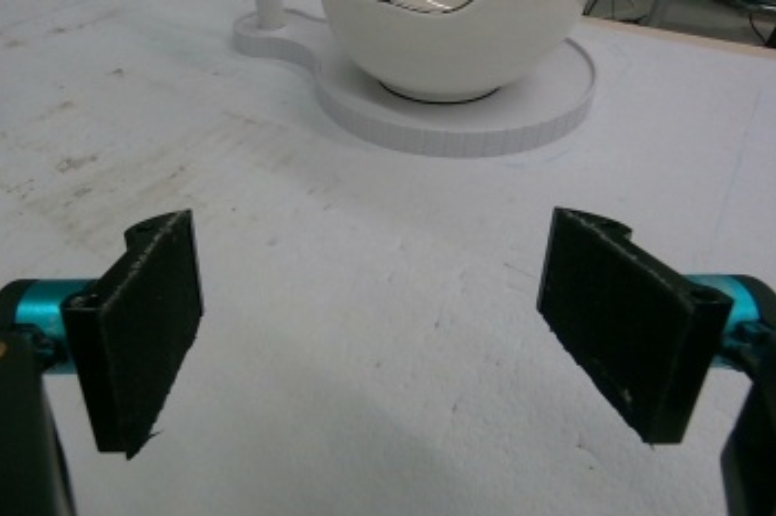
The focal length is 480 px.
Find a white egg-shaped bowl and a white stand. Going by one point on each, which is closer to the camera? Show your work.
White egg-shaped bowl: pixel (442, 56), depth ≈ 22.3 cm
White stand: pixel (533, 111), depth ≈ 25.4 cm
Depths: 22.3 < 25.4
Closer to the camera: white egg-shaped bowl
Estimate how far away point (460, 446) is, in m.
0.145
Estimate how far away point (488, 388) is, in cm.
15.7
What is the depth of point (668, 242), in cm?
20.0
